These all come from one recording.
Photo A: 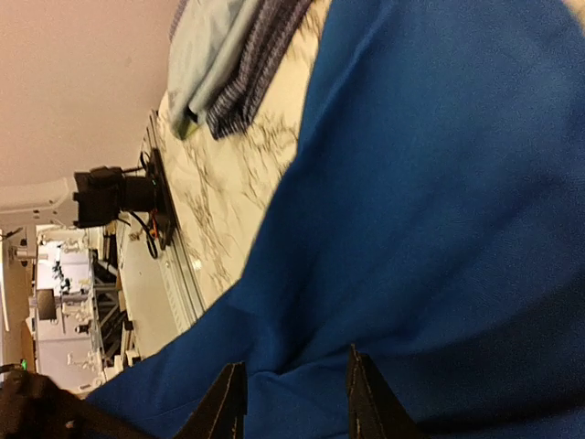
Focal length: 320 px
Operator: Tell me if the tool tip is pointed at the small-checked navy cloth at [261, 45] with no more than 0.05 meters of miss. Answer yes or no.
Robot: No.
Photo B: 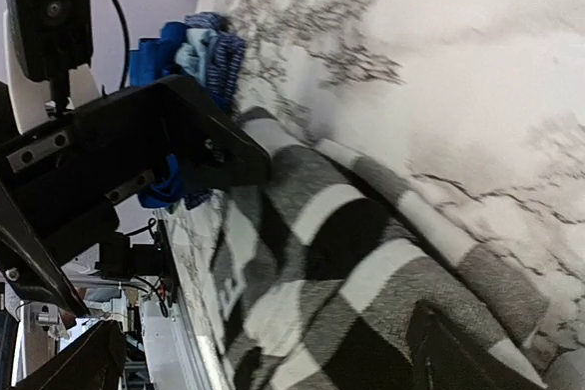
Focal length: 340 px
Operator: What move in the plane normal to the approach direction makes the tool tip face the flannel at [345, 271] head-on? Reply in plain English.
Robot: Relative to where the gripper currently aims, the flannel at [345, 271] lies 0.032 meters to the right and 0.001 meters up.
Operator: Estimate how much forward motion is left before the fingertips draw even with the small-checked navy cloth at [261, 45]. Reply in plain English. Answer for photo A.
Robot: Moving straight along its axis, the tool tip reaches the level of the small-checked navy cloth at [261, 45] after 0.206 meters.
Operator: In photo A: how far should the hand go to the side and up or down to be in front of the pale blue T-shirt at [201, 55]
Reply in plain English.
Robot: For the TCP to aim directly at the pale blue T-shirt at [201, 55], the required in-plane correction is 0.073 meters to the left and 0.108 meters up.
